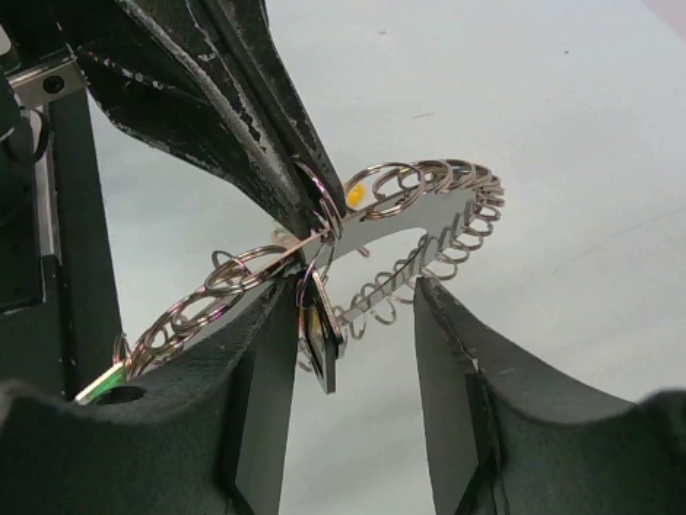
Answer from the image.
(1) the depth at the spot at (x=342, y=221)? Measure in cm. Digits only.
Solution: 14.8
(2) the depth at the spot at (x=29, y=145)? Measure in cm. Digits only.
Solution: 49.3
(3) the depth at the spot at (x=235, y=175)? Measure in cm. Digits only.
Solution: 14.8
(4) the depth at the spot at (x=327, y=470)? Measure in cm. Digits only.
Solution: 37.9
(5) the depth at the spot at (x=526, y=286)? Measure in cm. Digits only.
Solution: 46.8
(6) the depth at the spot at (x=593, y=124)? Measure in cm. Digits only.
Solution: 58.5
